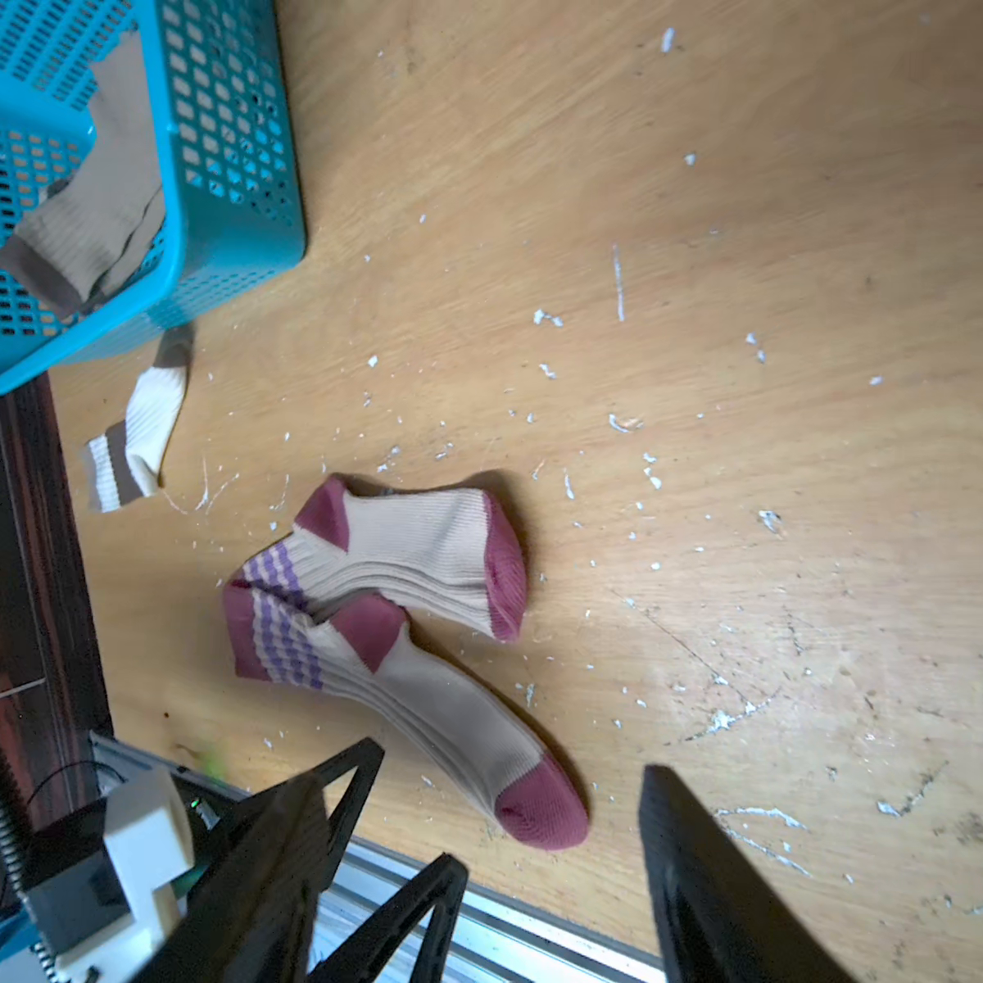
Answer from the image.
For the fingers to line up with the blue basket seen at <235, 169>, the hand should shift 5.1 in left.
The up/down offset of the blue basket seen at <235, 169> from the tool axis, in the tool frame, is 3.9 in up.
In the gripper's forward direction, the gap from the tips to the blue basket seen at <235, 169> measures 11.0 in.
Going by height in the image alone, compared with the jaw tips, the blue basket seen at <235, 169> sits higher.
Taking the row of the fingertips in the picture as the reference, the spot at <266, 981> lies below it.
